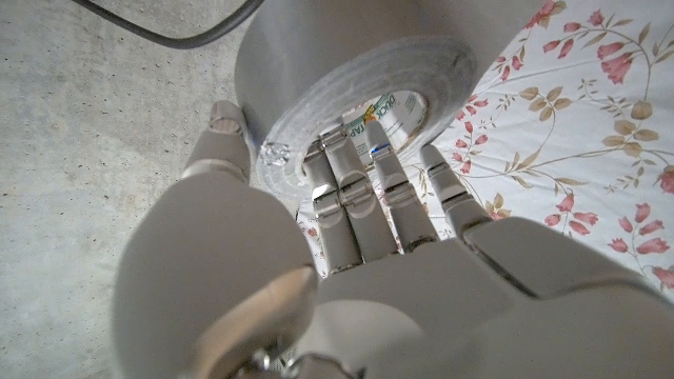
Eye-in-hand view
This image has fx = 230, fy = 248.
(1) I need to know: is the point at (103,58) nearer the camera than the point at (507,186) is?
[a] Yes
[b] No
Solution: [b] No
(2) How far does the point at (203,92) lie from the point of view of this shot?
[a] 110.1 cm
[b] 37.6 cm
[c] 53.8 cm
[d] 77.0 cm
Solution: [d] 77.0 cm
(3) Estimate, in the real 3D scene, the distance from the point at (162,135) to the point at (120,221).
[a] 14.3 cm
[b] 7.2 cm
[c] 28.4 cm
[d] 56.2 cm
Solution: [c] 28.4 cm
(4) What distance separates the point at (593,126) from the camera?
[a] 131.6 cm
[b] 33.5 cm
[c] 66.4 cm
[d] 261.0 cm
Solution: [b] 33.5 cm
(5) depth from camera for the point at (552,24)
[a] 36.7 cm
[b] 20.5 cm
Solution: [a] 36.7 cm
